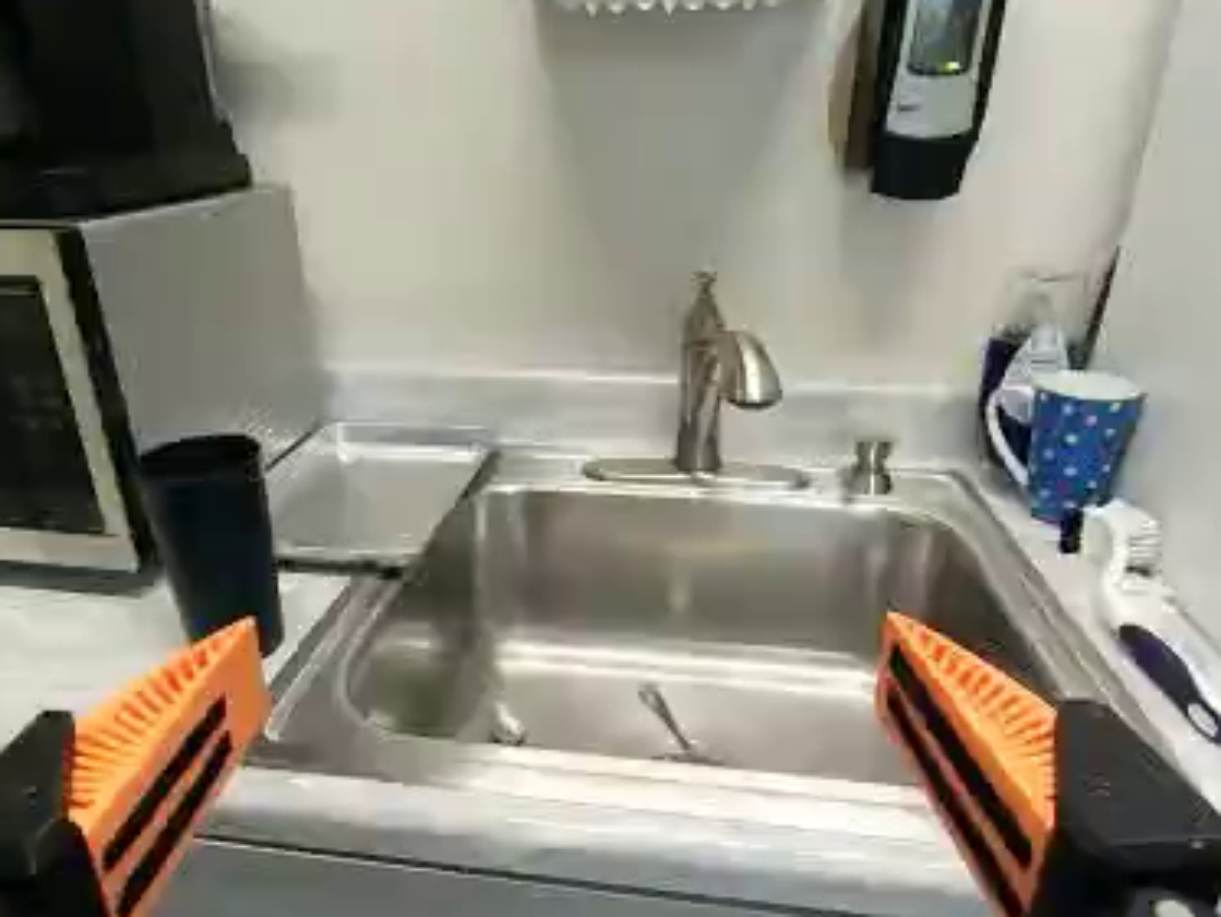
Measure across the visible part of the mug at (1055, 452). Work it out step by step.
True size ~ 14.7 cm
Edges: (1034, 513), (1085, 372)
Size in pixels = sqrt((1085 - 1034)**2 + (513 - 372)**2) = 150 px
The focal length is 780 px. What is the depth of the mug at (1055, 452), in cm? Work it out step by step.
Distance from the camera = focal length * true size / size in pixels = 780 * 14.7 / 150 = 76.4 cm
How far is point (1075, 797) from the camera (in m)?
0.117
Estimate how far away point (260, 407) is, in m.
0.854
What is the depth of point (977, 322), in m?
0.892
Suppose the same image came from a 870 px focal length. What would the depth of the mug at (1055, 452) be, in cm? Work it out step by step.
Distance from the camera = focal length * true size / size in pixels = 870 * 14.7 / 150 = 85.3 cm
